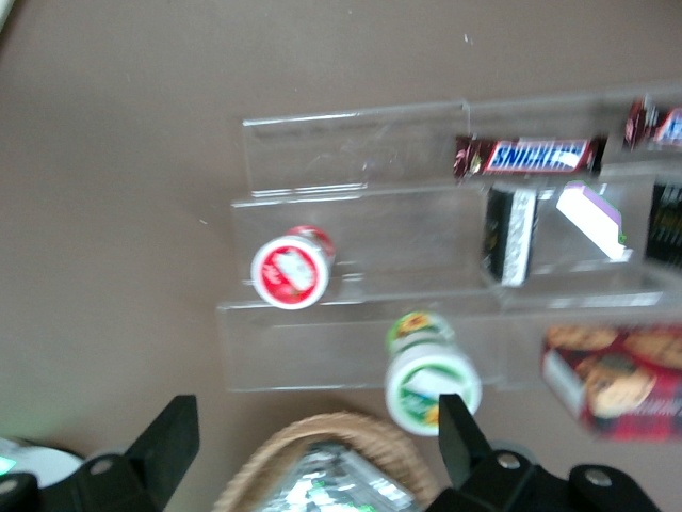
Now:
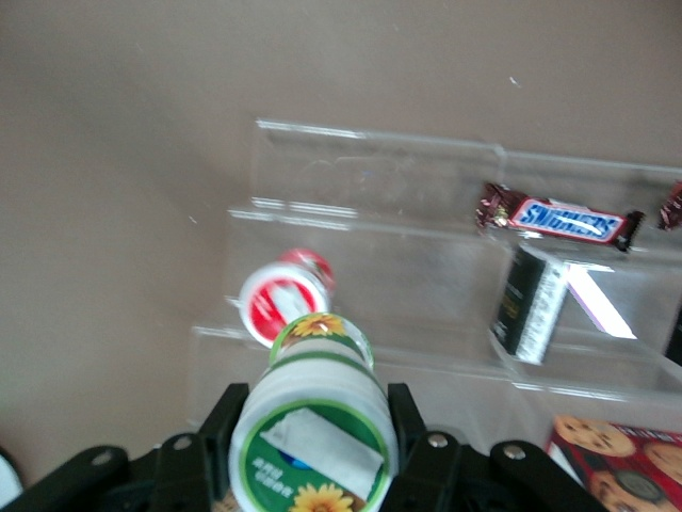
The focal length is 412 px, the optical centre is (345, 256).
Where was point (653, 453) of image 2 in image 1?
[633, 341]
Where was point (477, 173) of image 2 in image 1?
[448, 129]
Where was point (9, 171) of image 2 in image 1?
[34, 207]
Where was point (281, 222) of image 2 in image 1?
[279, 204]
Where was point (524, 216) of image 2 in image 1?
[494, 159]
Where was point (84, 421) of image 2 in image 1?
[141, 418]
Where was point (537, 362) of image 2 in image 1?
[520, 283]
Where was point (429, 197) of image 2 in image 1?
[409, 160]
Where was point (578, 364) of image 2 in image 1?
[570, 286]
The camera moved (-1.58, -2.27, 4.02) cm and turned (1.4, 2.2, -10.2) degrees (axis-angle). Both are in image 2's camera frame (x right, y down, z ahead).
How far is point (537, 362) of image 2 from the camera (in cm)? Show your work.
In image 1: (520, 283)
Lens distortion: small
Corrected for the turn = (520, 283) rotated by (-1.4, -2.2, 10.2) degrees = (494, 321)
Disparity in x = 494 - 537 = -43 px
Pixels from centre = 494 - 345 = 149 px
Depth = (focal length × move right - pixels from centre × move ahead) / disparity = (412 × (-1.58) - 149 × 4.02) / (-43) = (-650.96 - 598.98) / (-43) = -1249.94 / (-43) = 29.1 cm
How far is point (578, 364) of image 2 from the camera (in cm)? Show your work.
In image 1: (570, 286)
Lens distortion: small
Corrected for the turn = (570, 286) rotated by (-1.4, -2.2, 10.2) degrees = (541, 333)
Disparity in x = 541 - 578 = -37 px
Pixels from centre = 541 - 345 = 196 px
Depth = (focal length × move right - pixels from centre × move ahead) / disparity = (412 × (-1.58) - 196 × 4.02) / (-37) = (-650.96 - 787.92) / (-37) = -1438.88 / (-37) = 38.9 cm
